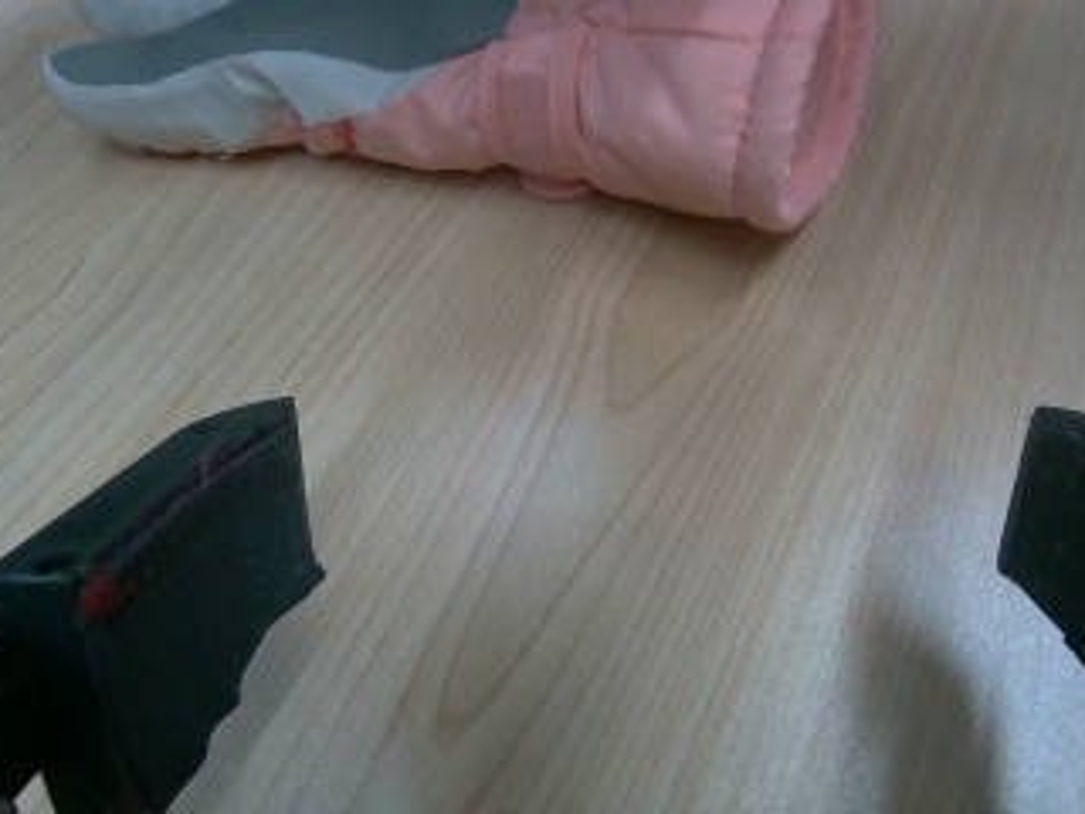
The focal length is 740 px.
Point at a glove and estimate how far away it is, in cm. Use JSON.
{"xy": [673, 103], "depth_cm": 13.0}
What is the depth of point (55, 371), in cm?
15.0
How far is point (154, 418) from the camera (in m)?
0.141
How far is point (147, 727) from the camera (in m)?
0.063
